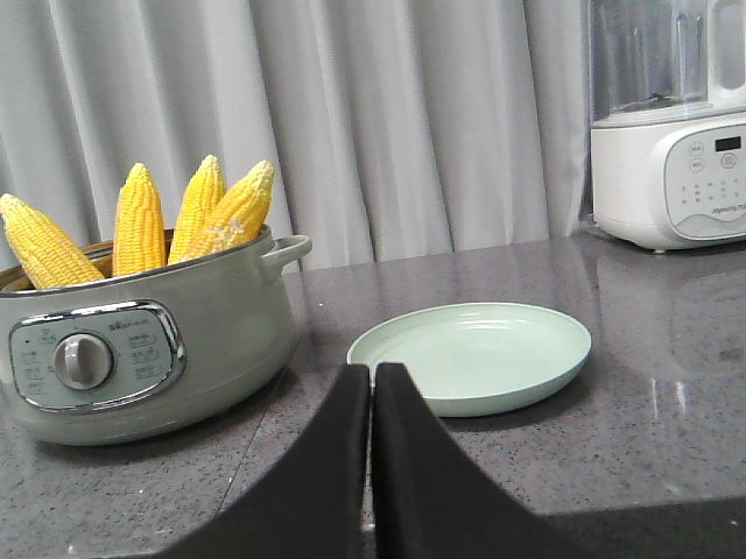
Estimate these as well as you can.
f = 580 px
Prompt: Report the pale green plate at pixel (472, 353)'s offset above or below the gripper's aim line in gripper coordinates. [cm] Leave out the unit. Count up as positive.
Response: -18.8

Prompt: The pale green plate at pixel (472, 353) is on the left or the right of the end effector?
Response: right

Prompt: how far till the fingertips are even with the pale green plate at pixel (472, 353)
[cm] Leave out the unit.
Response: 34.5

